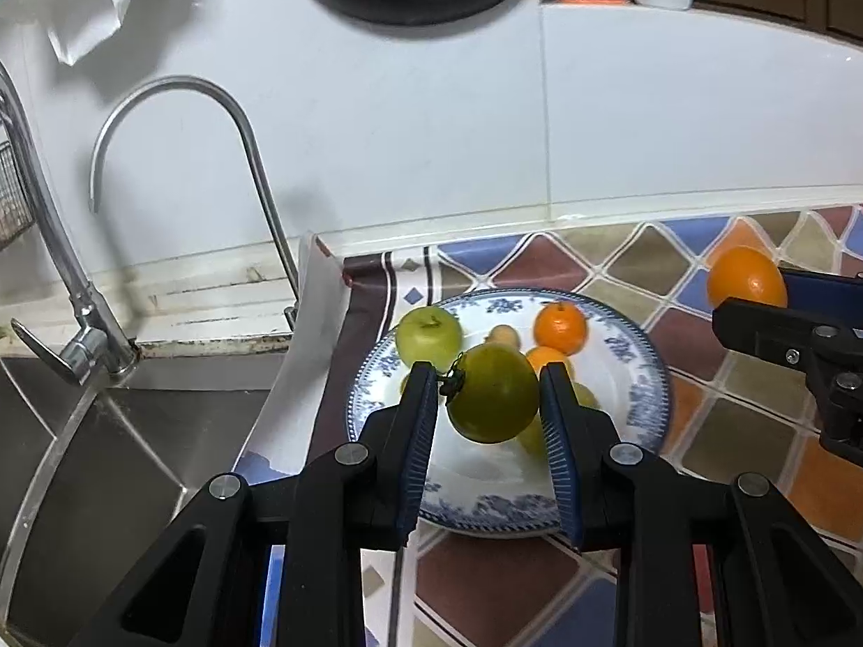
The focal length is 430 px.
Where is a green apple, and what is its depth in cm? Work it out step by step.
Pixel: (428, 334)
Edge pixels: (396, 331), (461, 343)
Apparent size = √((461 − 396)² + (343 − 331)²) = 66 px
Physical size ≈ 4.6 cm
Distance from the camera = focal length × physical size / apparent size = 430 × 4.6 / 66 = 30.0 cm
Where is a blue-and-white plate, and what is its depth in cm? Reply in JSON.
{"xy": [494, 491], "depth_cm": 21.7}
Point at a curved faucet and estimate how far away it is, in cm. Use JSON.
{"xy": [172, 82], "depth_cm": 19.0}
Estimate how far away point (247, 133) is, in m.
0.246
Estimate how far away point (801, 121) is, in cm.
37.1
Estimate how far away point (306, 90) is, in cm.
32.3
